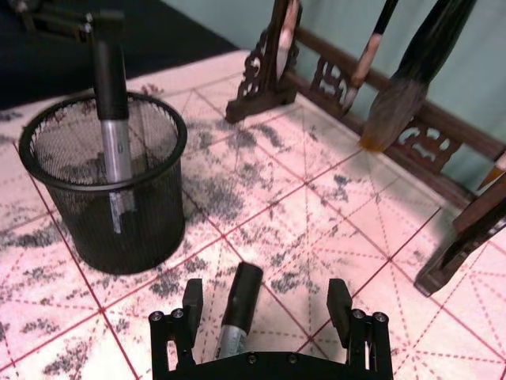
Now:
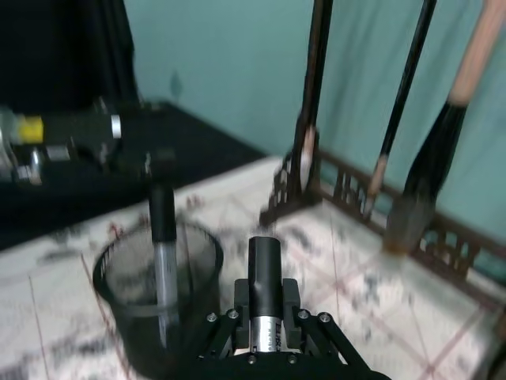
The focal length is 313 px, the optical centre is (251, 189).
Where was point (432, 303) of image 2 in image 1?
[398, 202]
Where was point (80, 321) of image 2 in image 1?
[19, 214]
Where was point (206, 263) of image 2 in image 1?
[166, 151]
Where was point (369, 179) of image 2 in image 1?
[355, 65]
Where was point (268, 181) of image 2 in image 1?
[238, 74]
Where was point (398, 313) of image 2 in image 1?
[364, 210]
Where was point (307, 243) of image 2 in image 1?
[277, 142]
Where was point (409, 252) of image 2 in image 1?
[384, 149]
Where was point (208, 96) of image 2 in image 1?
out of view
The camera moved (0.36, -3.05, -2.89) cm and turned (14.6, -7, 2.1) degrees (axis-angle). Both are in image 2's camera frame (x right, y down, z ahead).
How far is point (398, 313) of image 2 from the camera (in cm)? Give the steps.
In image 1: (364, 210)
Lens distortion: small
Corrected for the turn = (364, 210) rotated by (-14.6, 7, -2.1) degrees = (419, 292)
Parallax in x = 419 - 398 = 21 px
Pixels from centre = 419 - 251 = 168 px
Depth = (focal length × move right - pixels from centre × move ahead) / parallax = (313 × 0.36 - 168 × (-2.89)) / 21 = (112.68 - (-485.52)) / 21 = 598.2 / 21 = 28.5 cm
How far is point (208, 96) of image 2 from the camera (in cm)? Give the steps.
In image 1: out of view, so can't triangulate
Depth by eye ≈ 64.4 cm
